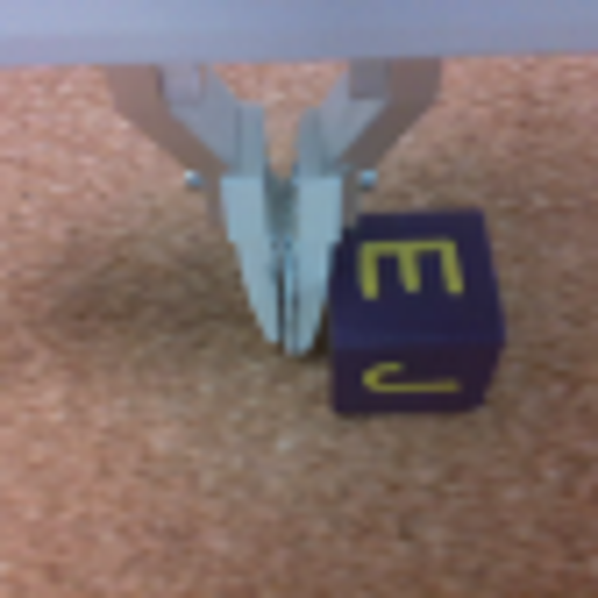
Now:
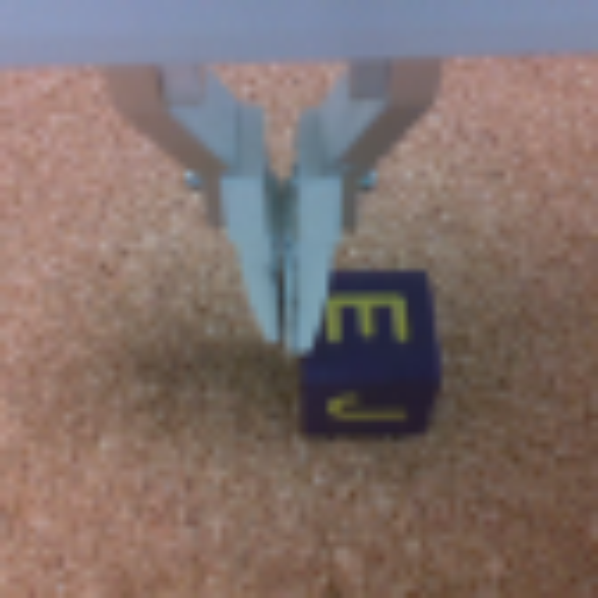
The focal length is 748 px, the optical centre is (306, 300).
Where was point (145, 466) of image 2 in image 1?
[340, 468]
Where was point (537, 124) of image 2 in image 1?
out of view
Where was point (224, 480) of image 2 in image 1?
[439, 481]
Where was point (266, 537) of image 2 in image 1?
[507, 549]
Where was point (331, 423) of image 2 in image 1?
moved
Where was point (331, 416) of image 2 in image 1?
moved
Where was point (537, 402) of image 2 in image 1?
out of view
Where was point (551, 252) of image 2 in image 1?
out of view
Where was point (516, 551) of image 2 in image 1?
out of view
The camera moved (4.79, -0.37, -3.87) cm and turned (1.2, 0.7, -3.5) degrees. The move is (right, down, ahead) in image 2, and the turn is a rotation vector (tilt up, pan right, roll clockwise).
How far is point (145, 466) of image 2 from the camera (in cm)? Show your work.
In image 1: (340, 468)
Lens distortion: small
With the camera's turn undone = (340, 468) rotated by (-1.2, -0.7, 3.5) degrees = (320, 486)
Shift in x = 320 − 145 = 175 px
Pixels from centre = 320 − 306 = 14 px
Depth = (focal length × move right − pixels from centre × move ahead) / shift = (748 × 4.79 − 14 × (-3.87)) / 175 = (3582.92 − (-54.18)) / 175 = 3637.1 / 175 = 20.8 cm
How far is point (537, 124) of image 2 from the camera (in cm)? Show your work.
In image 1: out of view, so can't triangulate
Estimated depth ≈ 28.8 cm
